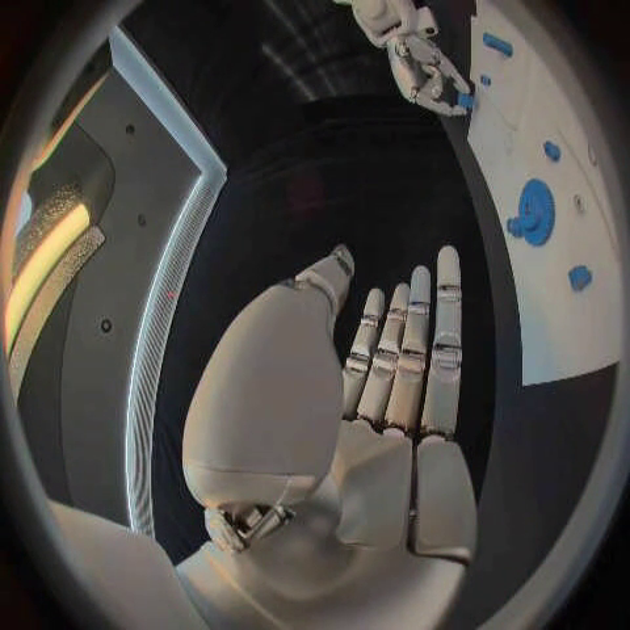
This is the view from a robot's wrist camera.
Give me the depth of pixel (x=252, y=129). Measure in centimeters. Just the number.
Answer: 108.9
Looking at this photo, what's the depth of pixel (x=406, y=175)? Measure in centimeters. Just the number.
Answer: 69.2
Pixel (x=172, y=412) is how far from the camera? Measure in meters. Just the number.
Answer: 0.849
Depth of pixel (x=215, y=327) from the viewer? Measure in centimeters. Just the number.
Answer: 86.9
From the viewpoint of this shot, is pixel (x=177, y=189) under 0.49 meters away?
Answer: Nope.
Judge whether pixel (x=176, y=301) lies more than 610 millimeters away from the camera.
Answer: Yep.
